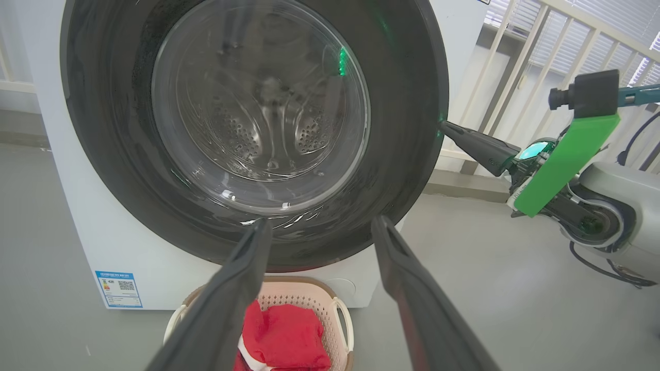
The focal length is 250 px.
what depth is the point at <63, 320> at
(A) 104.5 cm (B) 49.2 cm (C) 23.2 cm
B
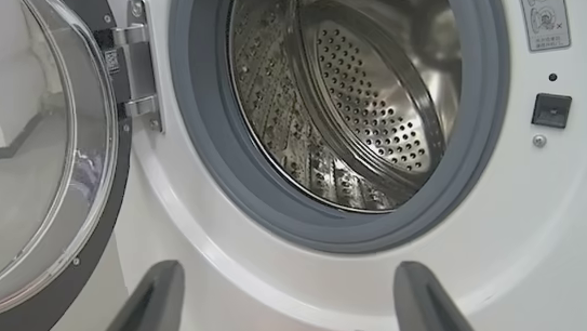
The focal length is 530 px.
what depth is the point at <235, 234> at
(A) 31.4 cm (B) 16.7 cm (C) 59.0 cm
C
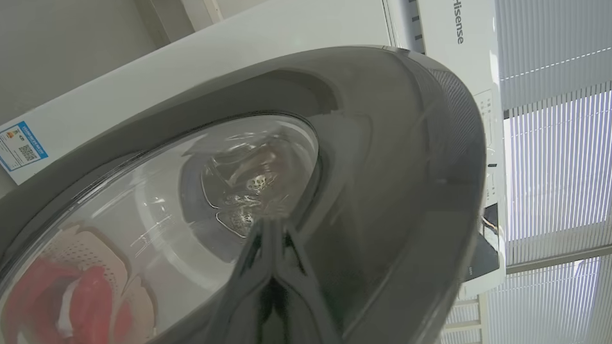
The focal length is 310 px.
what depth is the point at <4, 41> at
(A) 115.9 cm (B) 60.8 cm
B
